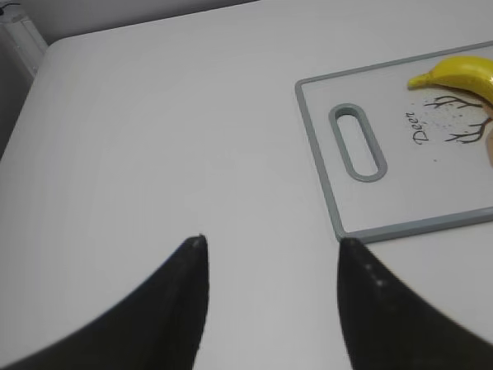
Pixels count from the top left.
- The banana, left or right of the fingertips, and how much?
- 21.7 cm to the right.
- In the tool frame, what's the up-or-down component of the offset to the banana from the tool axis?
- 0.6 cm up.
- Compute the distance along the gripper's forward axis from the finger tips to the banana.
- 32.3 cm.
